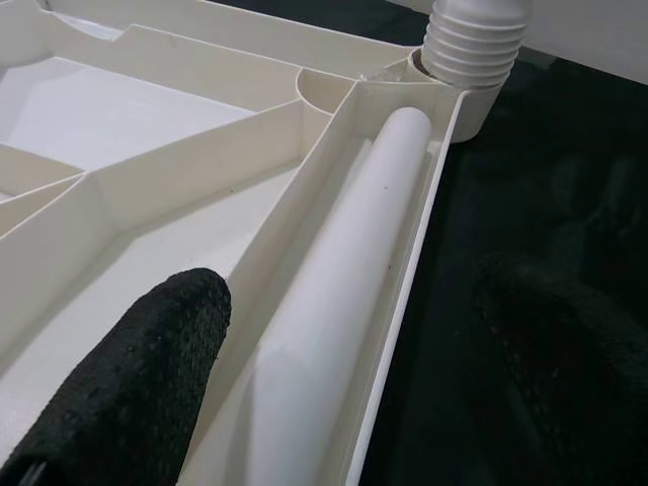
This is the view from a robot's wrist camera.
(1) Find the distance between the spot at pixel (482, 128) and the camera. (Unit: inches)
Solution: 10.1 in.
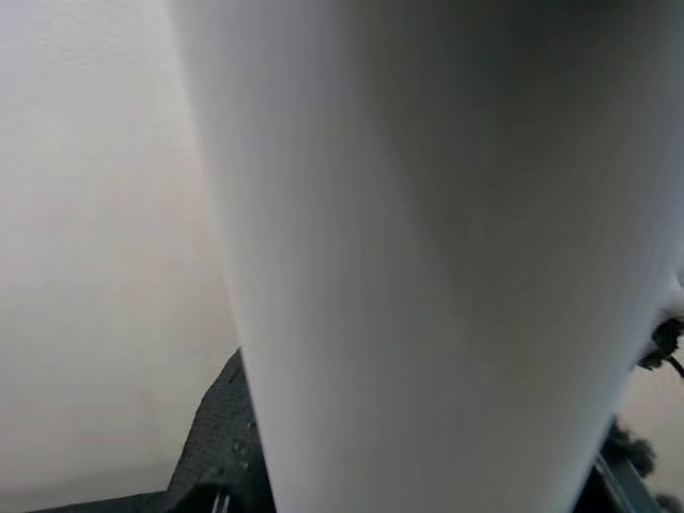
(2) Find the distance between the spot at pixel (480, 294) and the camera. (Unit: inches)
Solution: 2.4 in.
